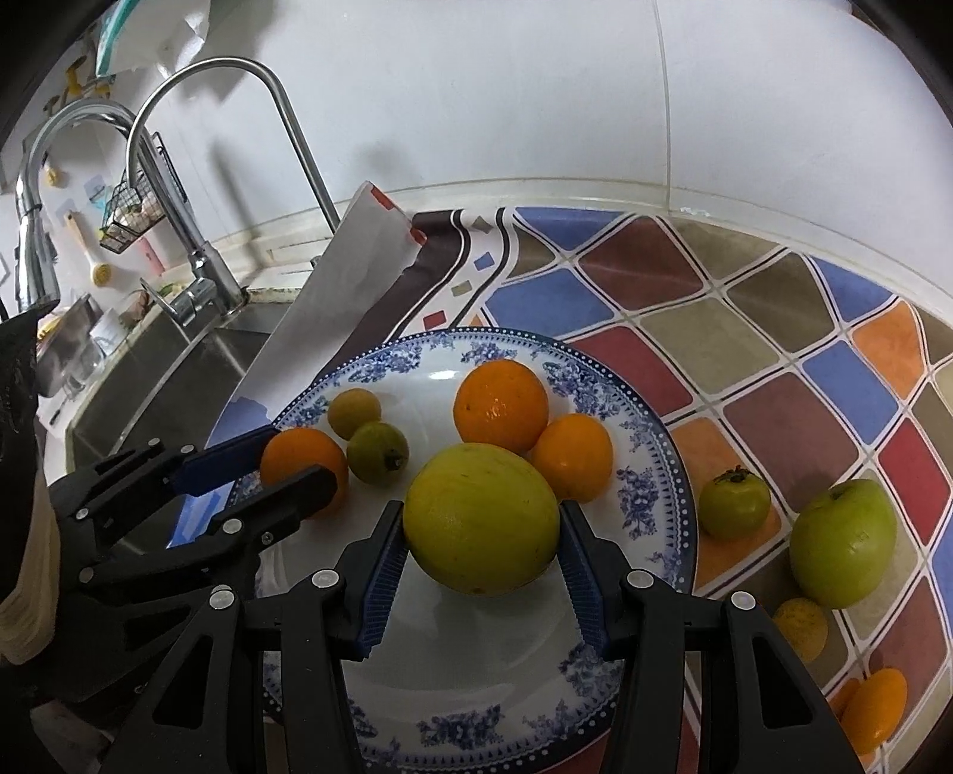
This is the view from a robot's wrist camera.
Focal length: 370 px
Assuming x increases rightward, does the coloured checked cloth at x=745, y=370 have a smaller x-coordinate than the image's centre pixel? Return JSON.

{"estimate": "no"}

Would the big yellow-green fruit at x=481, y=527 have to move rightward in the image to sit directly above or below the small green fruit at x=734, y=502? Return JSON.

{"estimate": "yes"}

